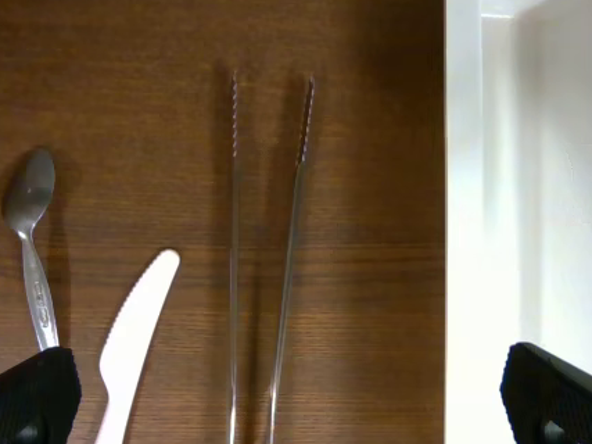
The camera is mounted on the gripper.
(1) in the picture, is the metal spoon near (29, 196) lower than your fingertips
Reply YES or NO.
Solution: NO
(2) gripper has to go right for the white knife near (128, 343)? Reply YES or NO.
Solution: NO
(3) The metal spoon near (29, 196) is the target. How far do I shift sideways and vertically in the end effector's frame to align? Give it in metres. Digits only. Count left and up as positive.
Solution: +0.137, -0.024
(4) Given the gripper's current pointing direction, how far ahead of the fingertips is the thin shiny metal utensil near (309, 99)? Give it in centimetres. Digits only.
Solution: 17.9
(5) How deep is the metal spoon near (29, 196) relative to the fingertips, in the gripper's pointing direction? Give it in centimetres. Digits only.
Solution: 14.2
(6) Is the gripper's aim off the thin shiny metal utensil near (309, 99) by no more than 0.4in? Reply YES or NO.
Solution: NO
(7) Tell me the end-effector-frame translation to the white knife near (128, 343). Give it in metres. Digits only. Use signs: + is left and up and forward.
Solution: +0.087, -0.095, +0.111
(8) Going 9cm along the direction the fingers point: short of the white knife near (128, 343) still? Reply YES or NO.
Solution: YES
